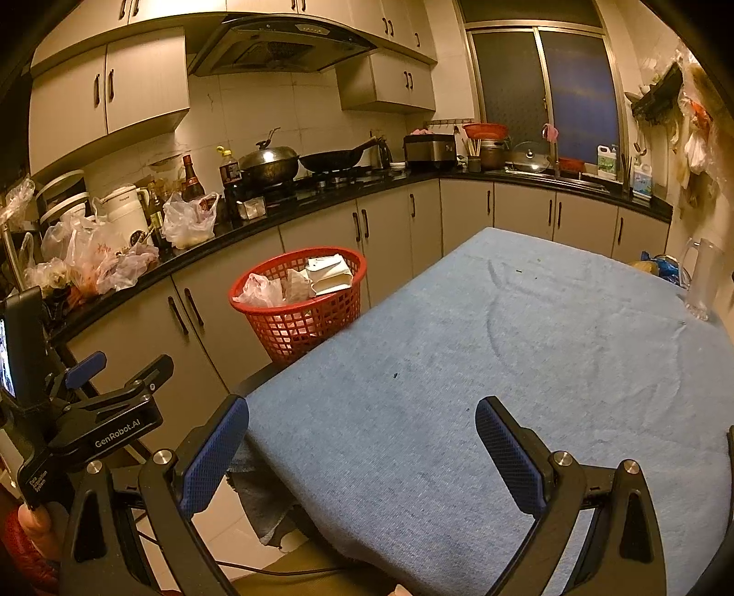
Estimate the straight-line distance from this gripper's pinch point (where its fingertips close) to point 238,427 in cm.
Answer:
6.0

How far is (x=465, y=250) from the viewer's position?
1.763 feet

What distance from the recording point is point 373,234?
4.107 feet

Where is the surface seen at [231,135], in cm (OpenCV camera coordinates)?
(-63.2, -88.0, 105.0)

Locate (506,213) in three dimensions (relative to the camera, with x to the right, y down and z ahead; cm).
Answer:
(82.1, -58.1, 136.5)

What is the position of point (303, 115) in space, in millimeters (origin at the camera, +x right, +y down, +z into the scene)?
(-335, -1155, 1292)

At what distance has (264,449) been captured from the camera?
0.222 m

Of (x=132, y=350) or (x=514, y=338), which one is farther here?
(x=132, y=350)

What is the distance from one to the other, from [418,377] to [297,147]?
1.540 metres

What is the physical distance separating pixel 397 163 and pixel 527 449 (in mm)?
1924

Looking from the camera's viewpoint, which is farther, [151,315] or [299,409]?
[151,315]

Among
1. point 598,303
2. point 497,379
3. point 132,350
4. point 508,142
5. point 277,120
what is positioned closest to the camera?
point 497,379

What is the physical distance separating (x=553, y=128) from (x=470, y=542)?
1.957m

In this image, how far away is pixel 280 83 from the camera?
110.1 centimetres

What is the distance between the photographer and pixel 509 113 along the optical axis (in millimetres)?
1433

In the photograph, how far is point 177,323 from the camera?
70.0 centimetres

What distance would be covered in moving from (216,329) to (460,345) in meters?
0.761

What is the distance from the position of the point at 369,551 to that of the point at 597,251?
5.362 ft

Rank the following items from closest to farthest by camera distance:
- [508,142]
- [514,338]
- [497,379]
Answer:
1. [497,379]
2. [514,338]
3. [508,142]

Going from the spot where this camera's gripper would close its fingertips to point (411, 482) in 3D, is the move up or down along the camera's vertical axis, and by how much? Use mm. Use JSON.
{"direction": "down", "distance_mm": 88}

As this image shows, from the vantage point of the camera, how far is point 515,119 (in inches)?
56.31

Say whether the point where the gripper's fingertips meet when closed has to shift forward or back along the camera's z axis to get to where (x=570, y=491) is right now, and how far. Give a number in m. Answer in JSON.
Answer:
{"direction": "back", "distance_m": 0.081}

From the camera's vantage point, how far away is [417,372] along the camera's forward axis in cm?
28.1

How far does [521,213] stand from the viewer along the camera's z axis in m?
1.302

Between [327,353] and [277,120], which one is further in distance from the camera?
[277,120]

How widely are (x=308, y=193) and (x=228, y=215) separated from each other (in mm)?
353

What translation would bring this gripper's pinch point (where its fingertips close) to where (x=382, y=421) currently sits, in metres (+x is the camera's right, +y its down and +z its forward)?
(0.017, 0.056, 0.108)
